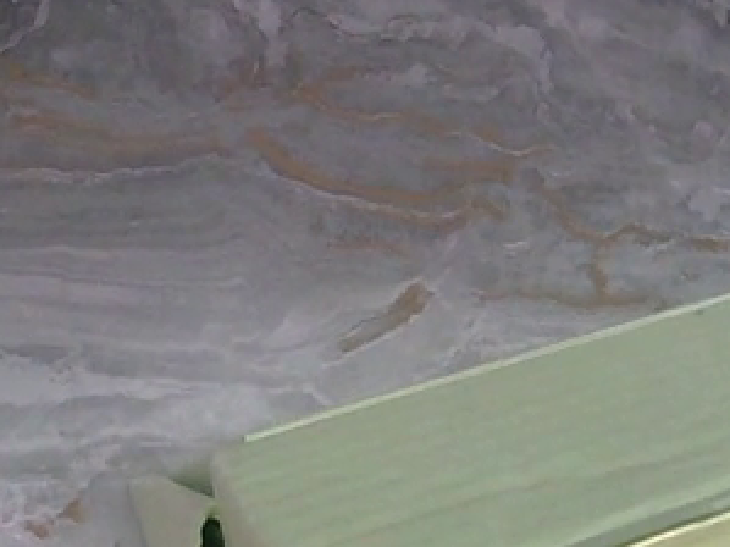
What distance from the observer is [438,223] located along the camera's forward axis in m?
0.219

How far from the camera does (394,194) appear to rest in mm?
217

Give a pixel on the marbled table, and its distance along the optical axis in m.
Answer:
[196,98], 0.205 m

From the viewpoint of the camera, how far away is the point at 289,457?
9.4 centimetres

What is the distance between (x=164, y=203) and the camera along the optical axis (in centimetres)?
20.0

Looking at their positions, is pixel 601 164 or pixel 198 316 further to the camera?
pixel 601 164

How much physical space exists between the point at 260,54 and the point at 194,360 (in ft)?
0.224

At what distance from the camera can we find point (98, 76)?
19.9 centimetres

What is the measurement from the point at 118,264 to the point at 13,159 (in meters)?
0.030

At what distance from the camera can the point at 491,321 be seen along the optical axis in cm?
22.0

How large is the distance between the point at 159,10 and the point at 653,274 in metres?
0.128

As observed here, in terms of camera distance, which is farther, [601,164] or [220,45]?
[601,164]

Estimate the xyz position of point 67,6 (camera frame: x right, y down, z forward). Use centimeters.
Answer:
(-6.3, -5.6, 19.9)

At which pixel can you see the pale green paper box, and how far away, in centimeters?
[609, 440], 9.5 centimeters

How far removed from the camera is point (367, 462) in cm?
9.3

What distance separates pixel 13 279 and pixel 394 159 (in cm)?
8.7

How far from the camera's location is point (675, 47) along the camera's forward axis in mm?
245

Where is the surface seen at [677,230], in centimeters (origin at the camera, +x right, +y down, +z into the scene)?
(7.4, -1.0, 23.8)
